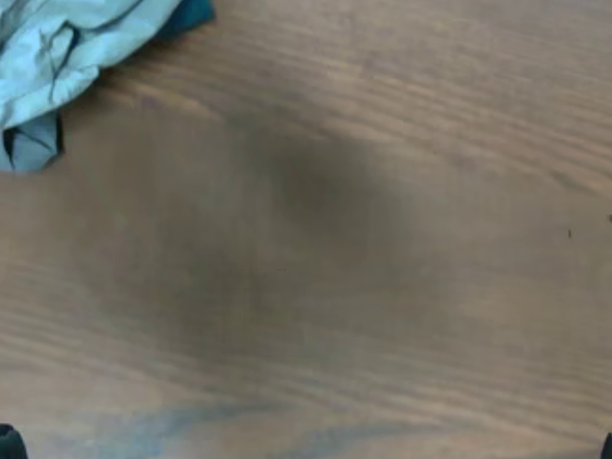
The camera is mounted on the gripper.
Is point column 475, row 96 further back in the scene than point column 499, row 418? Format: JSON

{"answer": true}

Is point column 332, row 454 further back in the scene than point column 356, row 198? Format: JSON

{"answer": false}

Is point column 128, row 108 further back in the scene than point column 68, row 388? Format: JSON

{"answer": true}

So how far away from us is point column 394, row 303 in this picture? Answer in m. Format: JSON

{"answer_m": 0.398}

